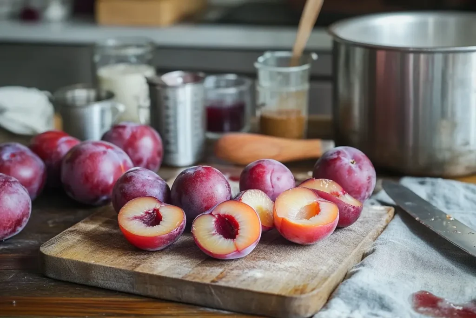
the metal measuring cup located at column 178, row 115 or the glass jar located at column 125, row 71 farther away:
the glass jar
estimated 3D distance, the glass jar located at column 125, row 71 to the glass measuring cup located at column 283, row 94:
0.222 m
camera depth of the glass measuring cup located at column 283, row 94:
1.041 m
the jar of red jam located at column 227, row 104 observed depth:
1.063 m
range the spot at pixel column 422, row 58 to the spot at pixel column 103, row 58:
0.462 m
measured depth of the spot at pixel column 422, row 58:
0.893 m
